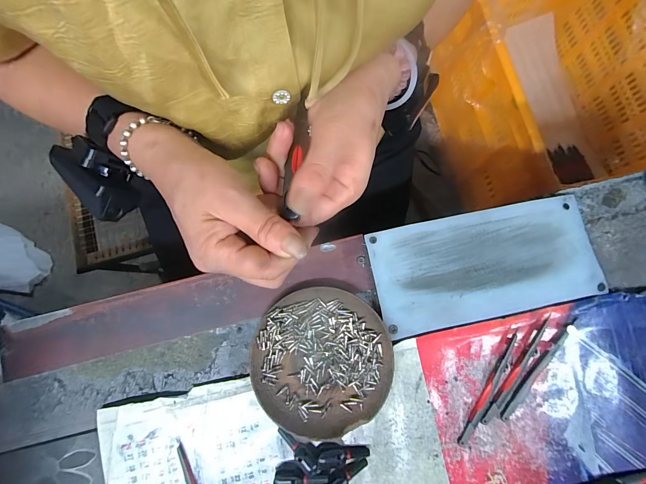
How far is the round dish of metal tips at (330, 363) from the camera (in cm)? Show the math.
Opposite edges: (321, 285), (321, 441)
Physical span parallel to the image plane ≈ 13.0 cm
Span in pixels = 441 - 285 = 156 px
Focal length ≈ 310 px
Depth = focal length × physical span / span in pixels = 310 × 13.0 / 156 = 25.8 cm
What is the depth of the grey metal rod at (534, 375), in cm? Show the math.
Opposite edges: (572, 320), (502, 419)
Physical span parallel to the image plane ≈ 10.5 cm
Span in pixels = √((572 - 502)² + (419 - 320)²) = 121 px
Depth = focal length × physical span / span in pixels = 310 × 10.5 / 121 = 26.9 cm
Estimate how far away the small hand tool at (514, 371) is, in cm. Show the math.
Opposite edges: (550, 317), (483, 423)
Physical span parallel to the image plane ≈ 10.7 cm
Span in pixels = √((550 - 483)² + (423 - 317)²) = 125 px
Depth = focal length × physical span / span in pixels = 310 × 10.7 / 125 = 26.5 cm
